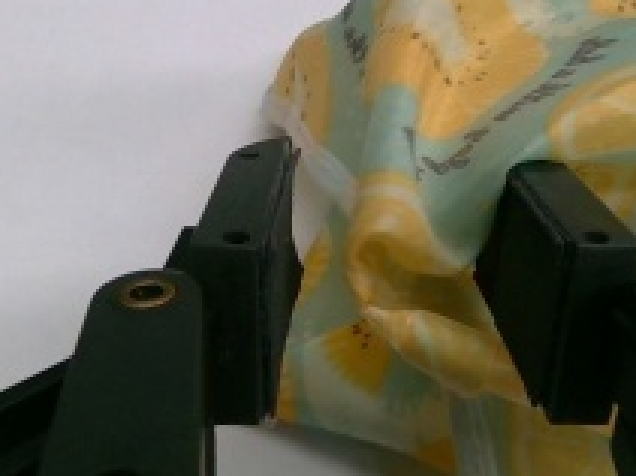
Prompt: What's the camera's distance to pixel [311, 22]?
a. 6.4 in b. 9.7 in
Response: b.

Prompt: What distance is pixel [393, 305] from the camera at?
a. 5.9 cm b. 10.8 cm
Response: b.

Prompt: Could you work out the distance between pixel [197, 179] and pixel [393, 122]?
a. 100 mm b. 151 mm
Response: a.

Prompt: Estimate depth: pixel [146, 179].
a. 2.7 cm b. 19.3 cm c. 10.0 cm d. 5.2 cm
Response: b.

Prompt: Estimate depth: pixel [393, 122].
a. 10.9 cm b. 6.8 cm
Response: a.

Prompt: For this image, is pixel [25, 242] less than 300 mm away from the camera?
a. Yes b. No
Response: a.

